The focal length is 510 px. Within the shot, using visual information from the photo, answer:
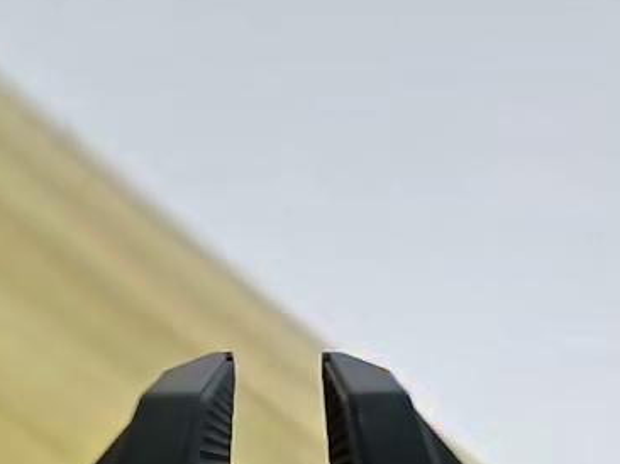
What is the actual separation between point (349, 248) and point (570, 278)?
251mm

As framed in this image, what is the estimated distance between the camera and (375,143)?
1.892ft

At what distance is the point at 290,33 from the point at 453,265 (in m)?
0.30

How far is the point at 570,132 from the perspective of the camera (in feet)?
1.87

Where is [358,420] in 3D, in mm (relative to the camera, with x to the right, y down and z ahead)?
(7, 26, 68)

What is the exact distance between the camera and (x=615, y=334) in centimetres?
61.3

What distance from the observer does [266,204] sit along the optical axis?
0.60 meters

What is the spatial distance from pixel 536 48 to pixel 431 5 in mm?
111

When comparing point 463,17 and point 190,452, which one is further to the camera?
point 463,17

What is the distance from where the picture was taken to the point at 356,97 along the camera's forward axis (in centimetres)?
56.7

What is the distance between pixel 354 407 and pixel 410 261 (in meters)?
0.55

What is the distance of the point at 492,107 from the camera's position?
22.30 inches

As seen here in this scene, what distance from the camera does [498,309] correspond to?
0.62 m

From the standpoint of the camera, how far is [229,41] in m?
0.56

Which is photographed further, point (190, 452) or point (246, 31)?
point (246, 31)

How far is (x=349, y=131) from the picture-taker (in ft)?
1.89

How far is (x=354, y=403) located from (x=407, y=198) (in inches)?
20.92

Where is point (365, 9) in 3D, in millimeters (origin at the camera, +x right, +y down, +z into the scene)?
(52, -212, 548)

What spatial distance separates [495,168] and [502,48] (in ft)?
0.38

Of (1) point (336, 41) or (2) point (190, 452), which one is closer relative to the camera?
(2) point (190, 452)

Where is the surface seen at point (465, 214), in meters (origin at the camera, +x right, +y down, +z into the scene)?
(0.171, -0.017, 0.591)
